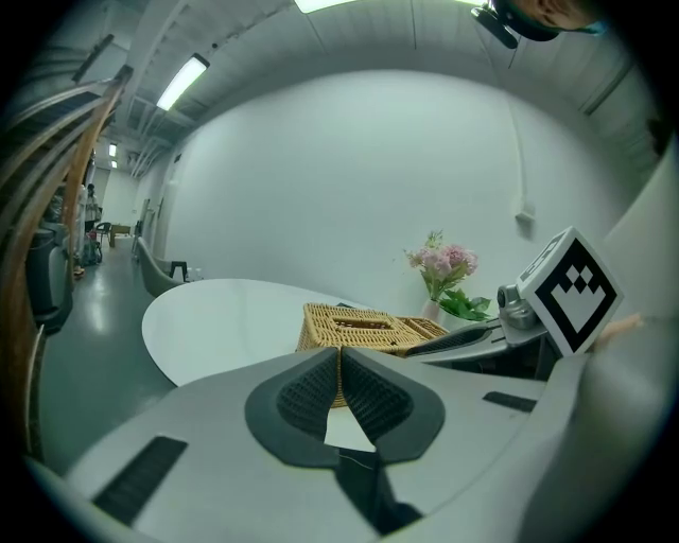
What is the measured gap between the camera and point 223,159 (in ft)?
3.427

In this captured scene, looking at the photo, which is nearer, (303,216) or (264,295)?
(264,295)

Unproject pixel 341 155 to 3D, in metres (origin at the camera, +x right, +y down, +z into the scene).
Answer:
(0.012, -0.581, 0.708)

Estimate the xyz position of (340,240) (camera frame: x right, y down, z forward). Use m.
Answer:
(0.006, -0.136, 0.716)

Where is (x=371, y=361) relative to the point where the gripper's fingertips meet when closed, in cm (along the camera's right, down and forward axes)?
(1.1, -0.1, -2.6)

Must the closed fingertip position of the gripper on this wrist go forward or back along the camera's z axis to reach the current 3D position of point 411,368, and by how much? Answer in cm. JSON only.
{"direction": "back", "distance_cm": 3.9}

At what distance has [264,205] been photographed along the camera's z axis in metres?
0.862

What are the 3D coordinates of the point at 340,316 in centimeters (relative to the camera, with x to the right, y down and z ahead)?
(0.2, 7.7, 26.0)

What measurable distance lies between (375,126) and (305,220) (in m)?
0.612

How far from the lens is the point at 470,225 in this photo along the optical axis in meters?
0.542

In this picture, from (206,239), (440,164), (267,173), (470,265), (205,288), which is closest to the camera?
(470,265)

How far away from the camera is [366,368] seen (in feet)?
0.259

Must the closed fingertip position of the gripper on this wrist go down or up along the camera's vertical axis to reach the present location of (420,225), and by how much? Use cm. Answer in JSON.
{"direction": "up", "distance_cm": 23.9}

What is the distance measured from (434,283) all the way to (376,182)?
1.637 ft

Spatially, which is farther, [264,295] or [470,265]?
[264,295]

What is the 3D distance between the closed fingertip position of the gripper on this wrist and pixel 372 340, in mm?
104

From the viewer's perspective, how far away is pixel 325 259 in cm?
73.9

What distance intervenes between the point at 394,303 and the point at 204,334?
63.3 cm

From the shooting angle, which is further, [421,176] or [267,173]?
[267,173]

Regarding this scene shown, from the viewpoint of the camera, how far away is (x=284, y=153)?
2.702 feet

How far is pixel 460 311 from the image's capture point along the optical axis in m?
0.398

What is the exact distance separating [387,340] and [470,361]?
0.393 ft

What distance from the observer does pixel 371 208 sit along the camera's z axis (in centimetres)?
66.8

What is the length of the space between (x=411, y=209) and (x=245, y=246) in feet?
3.067

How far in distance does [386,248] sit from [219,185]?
137.6 cm

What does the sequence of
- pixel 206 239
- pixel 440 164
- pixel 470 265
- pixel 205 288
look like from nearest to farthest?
pixel 470 265 → pixel 205 288 → pixel 440 164 → pixel 206 239

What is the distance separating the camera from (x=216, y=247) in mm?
1021
